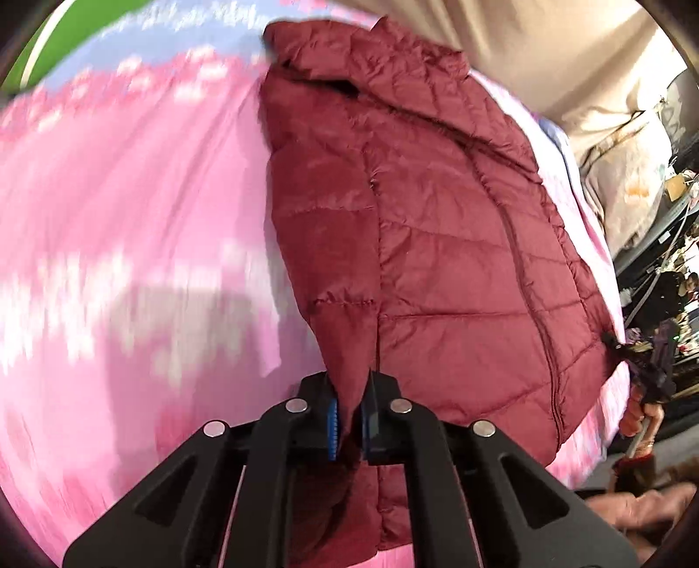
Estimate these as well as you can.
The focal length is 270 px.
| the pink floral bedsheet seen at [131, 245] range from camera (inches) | 4.9 |
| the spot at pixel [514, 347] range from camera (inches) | 6.8 |
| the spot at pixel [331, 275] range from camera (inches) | 4.2 |
